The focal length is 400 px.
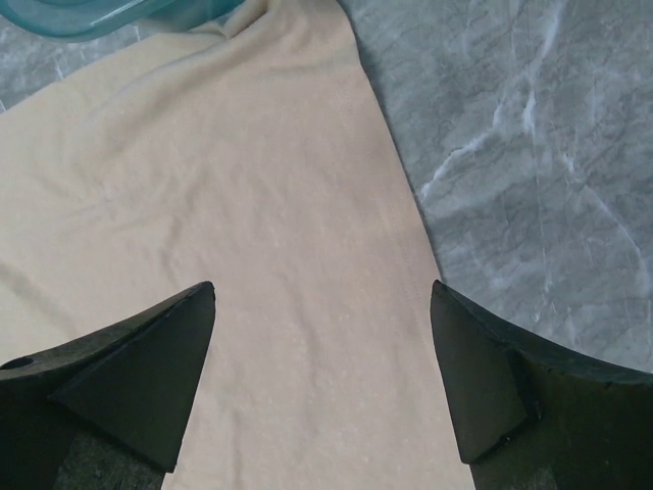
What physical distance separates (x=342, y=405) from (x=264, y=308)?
83 mm

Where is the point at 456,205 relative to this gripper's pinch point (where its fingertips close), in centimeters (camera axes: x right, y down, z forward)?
(7.5, -4.0, 7.9)

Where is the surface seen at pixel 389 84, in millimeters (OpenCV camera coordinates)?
(31, -91, 229)

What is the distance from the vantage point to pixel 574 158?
0.681 ft

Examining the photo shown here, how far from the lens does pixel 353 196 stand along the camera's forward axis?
24.4 cm

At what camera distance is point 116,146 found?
0.29 meters

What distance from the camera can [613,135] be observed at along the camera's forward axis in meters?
0.20

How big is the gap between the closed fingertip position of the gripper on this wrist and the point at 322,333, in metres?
0.12

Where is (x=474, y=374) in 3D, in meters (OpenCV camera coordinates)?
(0.035, 0.033, 0.100)

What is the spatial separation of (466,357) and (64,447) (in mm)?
90

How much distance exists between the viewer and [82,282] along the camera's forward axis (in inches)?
12.45

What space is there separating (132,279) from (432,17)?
0.881 ft

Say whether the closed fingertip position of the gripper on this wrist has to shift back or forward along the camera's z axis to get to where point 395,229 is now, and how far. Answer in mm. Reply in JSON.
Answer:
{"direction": "forward", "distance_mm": 90}

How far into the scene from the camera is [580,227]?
0.694 feet

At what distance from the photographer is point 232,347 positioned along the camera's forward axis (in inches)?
11.19

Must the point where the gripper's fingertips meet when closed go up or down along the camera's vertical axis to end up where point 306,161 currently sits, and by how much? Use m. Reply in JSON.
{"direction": "up", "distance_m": 0.069}

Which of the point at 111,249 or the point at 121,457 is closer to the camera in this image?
the point at 121,457

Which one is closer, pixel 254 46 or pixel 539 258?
pixel 539 258

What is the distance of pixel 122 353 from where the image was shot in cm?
8.6

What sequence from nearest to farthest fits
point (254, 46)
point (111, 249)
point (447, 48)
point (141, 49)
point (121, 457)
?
1. point (121, 457)
2. point (447, 48)
3. point (254, 46)
4. point (141, 49)
5. point (111, 249)

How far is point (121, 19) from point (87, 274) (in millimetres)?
208

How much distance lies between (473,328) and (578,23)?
18.6cm

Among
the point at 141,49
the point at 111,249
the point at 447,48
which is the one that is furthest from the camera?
the point at 111,249

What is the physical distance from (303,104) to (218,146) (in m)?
0.06

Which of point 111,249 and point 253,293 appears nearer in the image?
point 253,293

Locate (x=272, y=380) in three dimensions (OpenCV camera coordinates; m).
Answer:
(-0.043, 0.095, 0.279)

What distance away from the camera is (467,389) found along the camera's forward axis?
10.6 cm
